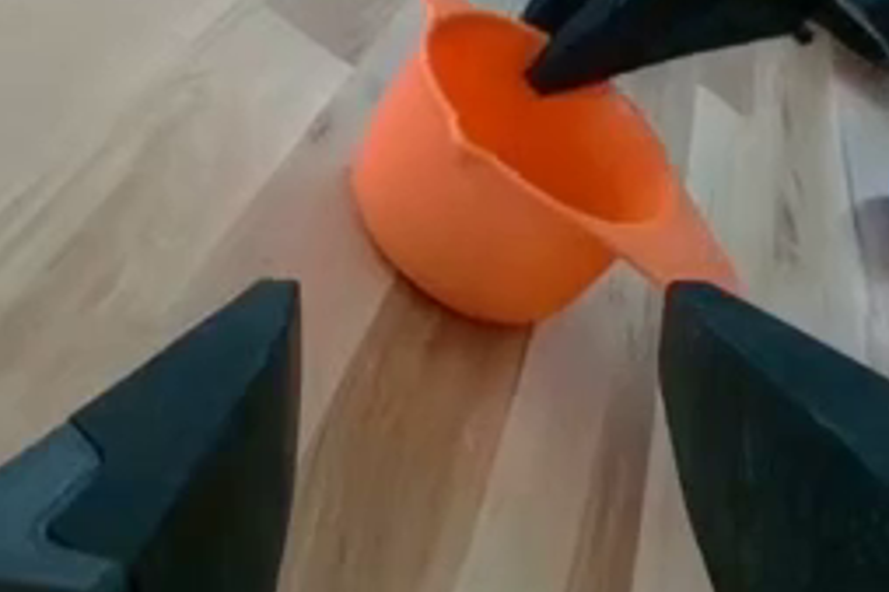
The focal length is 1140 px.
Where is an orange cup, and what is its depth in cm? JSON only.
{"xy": [512, 180], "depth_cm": 28.2}
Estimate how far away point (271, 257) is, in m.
0.300
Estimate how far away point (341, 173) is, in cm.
34.1
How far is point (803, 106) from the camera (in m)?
0.598
